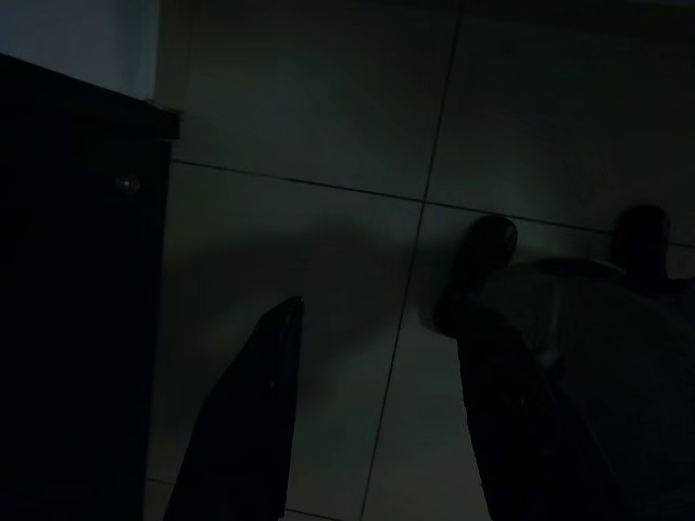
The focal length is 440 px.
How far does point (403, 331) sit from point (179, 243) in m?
0.378

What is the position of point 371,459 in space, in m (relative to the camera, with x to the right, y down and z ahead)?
(0.040, 0.330, 0.720)

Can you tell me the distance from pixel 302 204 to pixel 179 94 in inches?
9.51

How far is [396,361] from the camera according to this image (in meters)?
0.680

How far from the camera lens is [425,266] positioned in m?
0.648

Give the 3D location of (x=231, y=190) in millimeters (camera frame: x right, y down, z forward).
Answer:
(-176, -108, 661)

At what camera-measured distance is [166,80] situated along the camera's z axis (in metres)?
0.605

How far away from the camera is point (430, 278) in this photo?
651 mm

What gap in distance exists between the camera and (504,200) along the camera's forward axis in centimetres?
61.6

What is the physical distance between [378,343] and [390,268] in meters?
0.120

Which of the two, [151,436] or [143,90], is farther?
[151,436]

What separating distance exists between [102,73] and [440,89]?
442mm

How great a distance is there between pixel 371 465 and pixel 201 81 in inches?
26.09

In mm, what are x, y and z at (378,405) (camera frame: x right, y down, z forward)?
(49, 232, 698)

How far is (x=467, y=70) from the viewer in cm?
59.4

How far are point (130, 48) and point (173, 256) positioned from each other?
0.302 meters

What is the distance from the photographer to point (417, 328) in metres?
0.667

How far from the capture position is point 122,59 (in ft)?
1.799

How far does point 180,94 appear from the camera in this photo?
0.638m
